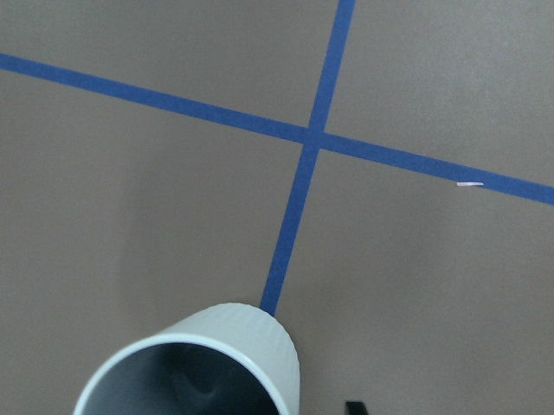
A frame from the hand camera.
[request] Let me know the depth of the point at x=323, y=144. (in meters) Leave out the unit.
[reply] 0.237
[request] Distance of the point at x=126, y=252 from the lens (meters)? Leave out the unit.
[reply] 0.240
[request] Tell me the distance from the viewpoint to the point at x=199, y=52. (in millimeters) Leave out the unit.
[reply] 247
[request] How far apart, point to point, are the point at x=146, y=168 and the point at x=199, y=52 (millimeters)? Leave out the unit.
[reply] 79
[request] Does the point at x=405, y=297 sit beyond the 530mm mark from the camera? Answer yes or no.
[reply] No.
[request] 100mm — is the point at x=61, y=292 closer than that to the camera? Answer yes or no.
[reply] No.
